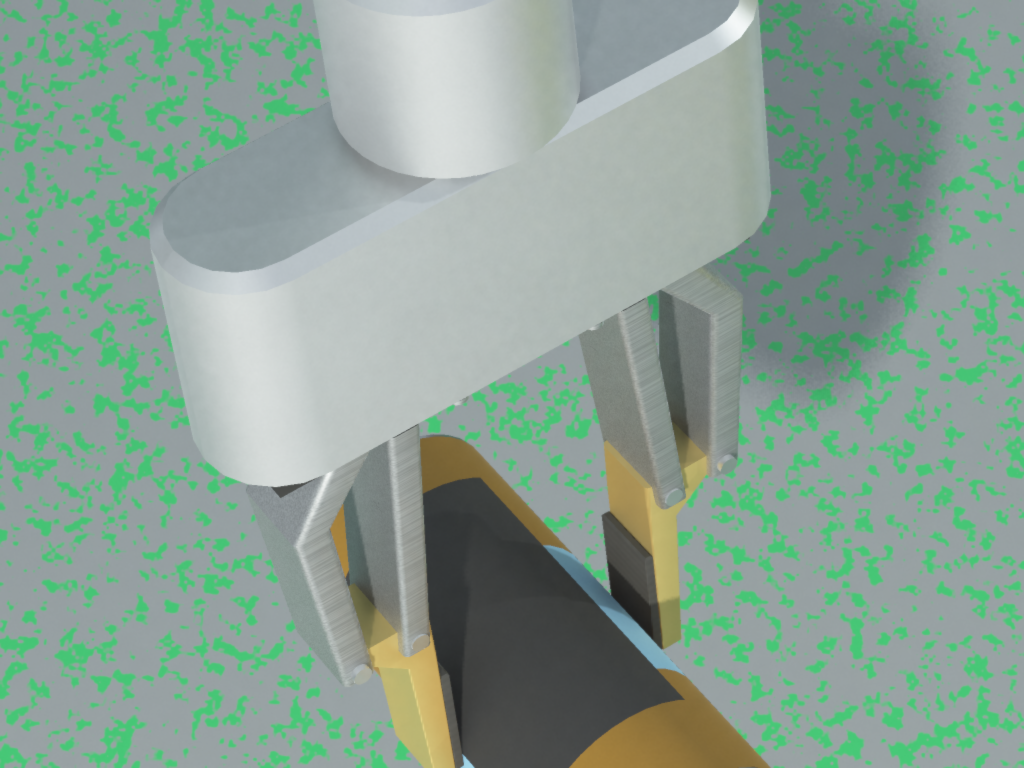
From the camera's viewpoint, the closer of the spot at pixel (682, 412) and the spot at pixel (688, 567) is the spot at pixel (682, 412).
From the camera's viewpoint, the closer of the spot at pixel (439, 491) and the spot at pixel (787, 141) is the spot at pixel (439, 491).
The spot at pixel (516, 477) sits 1144 mm from the camera.
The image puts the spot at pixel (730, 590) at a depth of 1129 mm.
